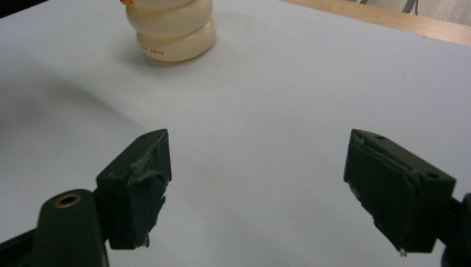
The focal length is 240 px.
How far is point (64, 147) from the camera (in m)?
0.229
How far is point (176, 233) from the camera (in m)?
0.171
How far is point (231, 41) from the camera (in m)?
0.321
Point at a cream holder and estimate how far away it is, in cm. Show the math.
Position in the image: (173, 25)
Endpoints: (138, 31), (214, 31)
Size in the image = 214 − 138 = 76 px
True size ≈ 8.9 cm
Distance from the camera = focal length × true size / size in the image = 240 × 8.9 / 76 = 28.1 cm
